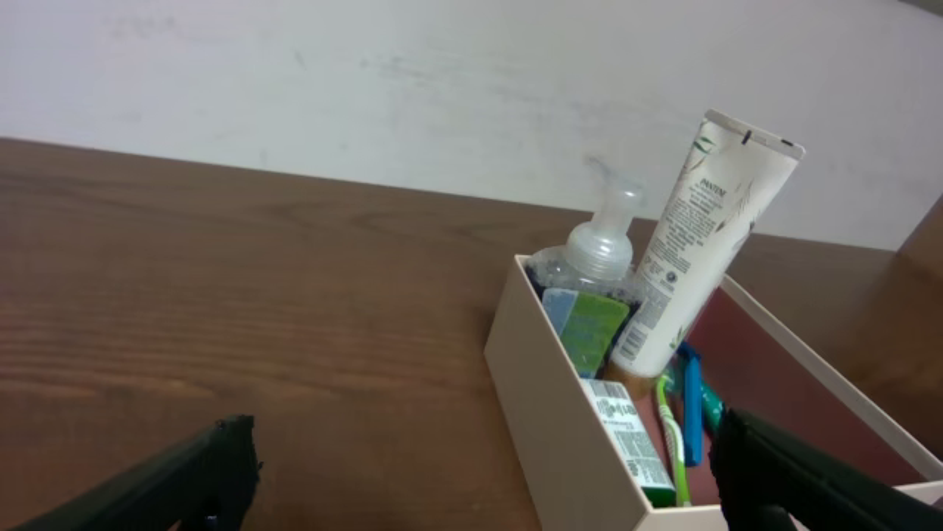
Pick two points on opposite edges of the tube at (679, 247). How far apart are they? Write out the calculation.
True size ~ 17.5 cm
Edge pixels: (612, 352), (757, 129)
Apparent size = sqrt((757 - 612)**2 + (352 - 129)**2) = 266 px
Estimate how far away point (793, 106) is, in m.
0.670
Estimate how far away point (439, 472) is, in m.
0.282
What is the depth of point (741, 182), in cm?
28.4
